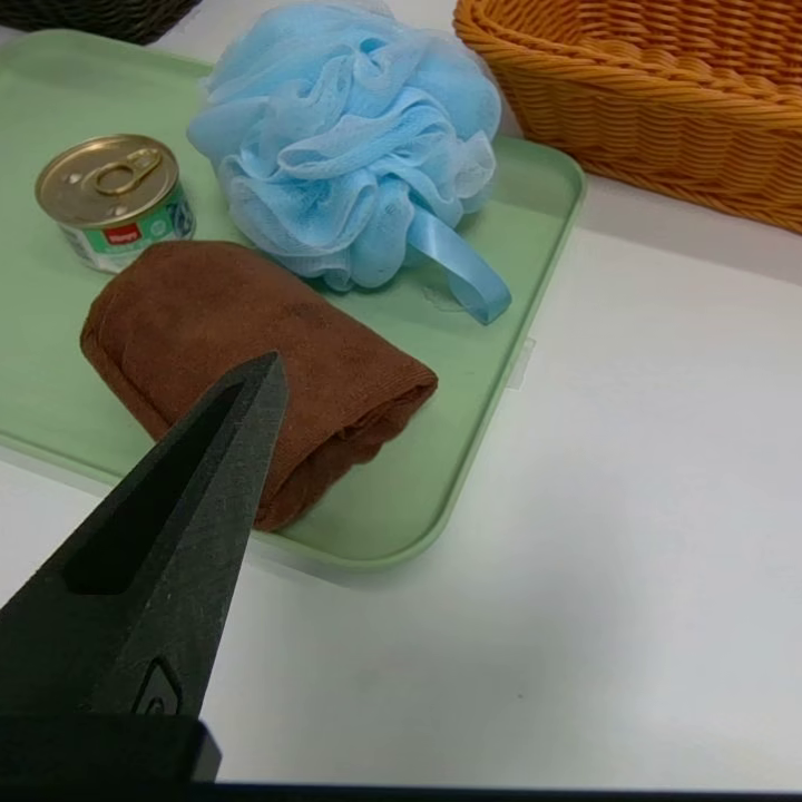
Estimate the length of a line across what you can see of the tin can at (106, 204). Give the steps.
Real size ≈ 5.8 cm
Endpoints: (61, 226), (177, 170)
Size in pixels = √((177 - 61)² + (226 - 170)²) = 129 px
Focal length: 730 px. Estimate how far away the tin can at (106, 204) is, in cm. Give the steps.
Distance = focal length × real size / size in pixels = 730 × 5.8 / 129 = 32.8 cm
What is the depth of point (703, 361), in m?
0.344
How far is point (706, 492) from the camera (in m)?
0.305
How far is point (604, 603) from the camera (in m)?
0.277
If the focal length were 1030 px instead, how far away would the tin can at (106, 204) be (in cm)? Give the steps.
Distance = focal length × real size / size in pixels = 1030 × 5.8 / 129 = 46.3 cm
